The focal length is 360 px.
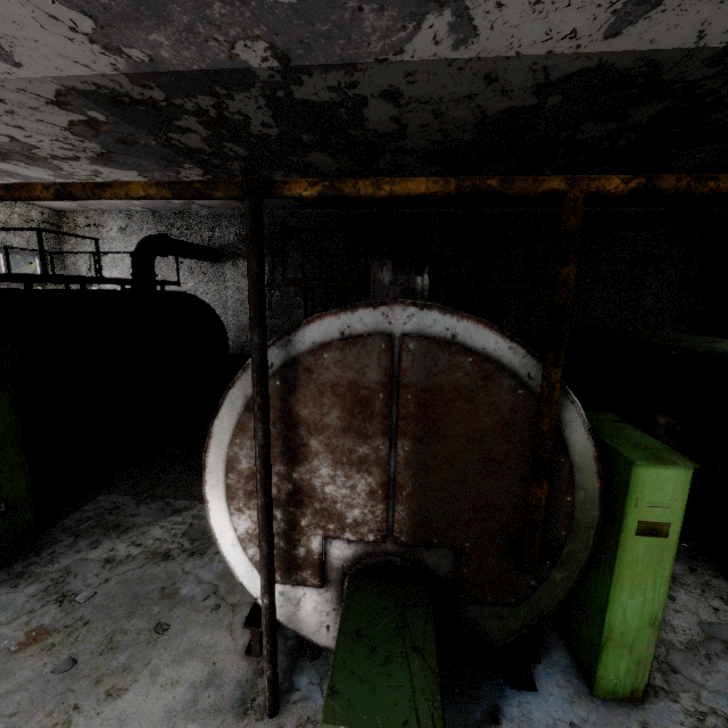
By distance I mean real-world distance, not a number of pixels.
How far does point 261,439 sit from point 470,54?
18.1 ft

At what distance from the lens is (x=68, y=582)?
4.77m

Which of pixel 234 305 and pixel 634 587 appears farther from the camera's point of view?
pixel 234 305

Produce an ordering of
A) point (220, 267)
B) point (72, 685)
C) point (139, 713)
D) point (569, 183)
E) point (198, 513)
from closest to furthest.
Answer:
point (569, 183), point (139, 713), point (72, 685), point (198, 513), point (220, 267)

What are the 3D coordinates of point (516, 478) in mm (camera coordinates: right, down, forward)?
(1313, 981, 3125)

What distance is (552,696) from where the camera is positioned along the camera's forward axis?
3523mm

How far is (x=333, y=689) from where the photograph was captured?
7.61 feet

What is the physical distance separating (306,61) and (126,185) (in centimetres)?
387

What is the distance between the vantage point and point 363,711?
86.7 inches

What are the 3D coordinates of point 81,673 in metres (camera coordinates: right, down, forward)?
(-2.83, 3.11, 3.65)

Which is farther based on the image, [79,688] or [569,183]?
[79,688]

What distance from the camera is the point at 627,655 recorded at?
340cm

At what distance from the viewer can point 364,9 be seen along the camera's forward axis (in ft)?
13.4

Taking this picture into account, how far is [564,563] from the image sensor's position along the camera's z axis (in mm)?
3271

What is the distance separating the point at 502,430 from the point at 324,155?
7922 millimetres

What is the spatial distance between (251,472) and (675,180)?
3832mm

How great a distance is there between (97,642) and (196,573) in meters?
1.18

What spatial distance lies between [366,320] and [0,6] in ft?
18.6

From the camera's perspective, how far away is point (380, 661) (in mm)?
2504

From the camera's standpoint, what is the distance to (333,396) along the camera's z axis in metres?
3.16

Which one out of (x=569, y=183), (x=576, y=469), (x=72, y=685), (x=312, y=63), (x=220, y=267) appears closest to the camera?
(x=569, y=183)

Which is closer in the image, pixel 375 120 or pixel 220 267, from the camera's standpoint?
pixel 375 120

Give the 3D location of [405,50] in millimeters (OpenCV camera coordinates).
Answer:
(542, -4089, 4750)
